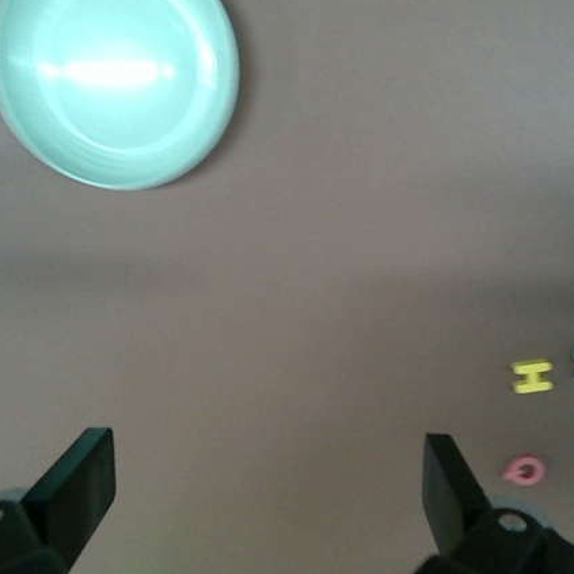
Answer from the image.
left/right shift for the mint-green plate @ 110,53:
Left by 15.0 centimeters
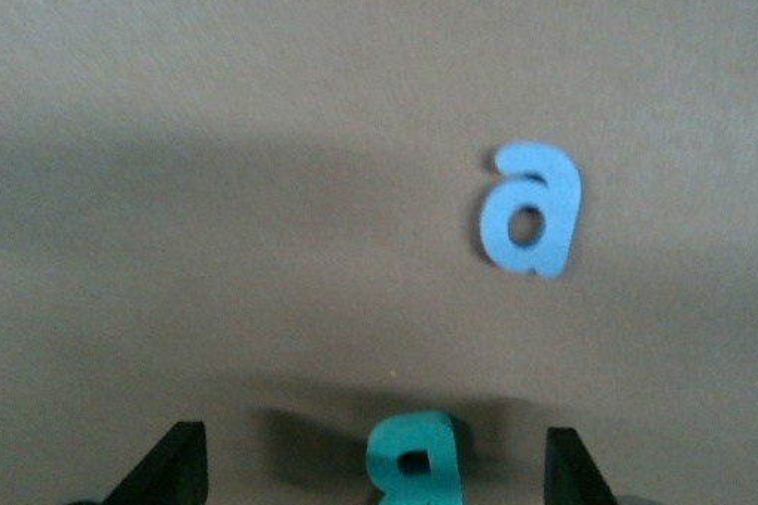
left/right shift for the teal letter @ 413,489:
Right by 1.1 centimeters
